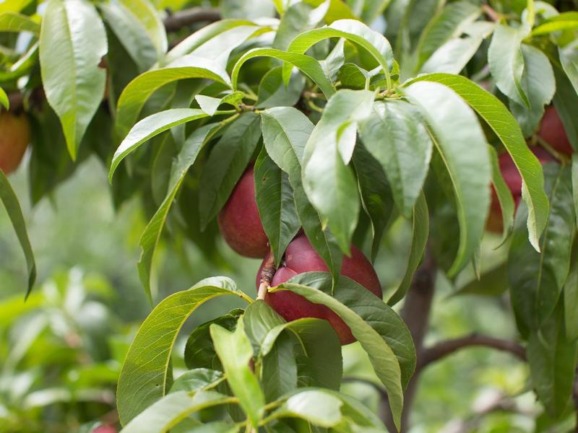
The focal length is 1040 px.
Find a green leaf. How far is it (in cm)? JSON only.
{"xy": [458, 161], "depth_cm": 52.9}
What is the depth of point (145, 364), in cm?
64.8
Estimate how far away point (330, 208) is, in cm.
53.4
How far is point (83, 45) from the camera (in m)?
0.753
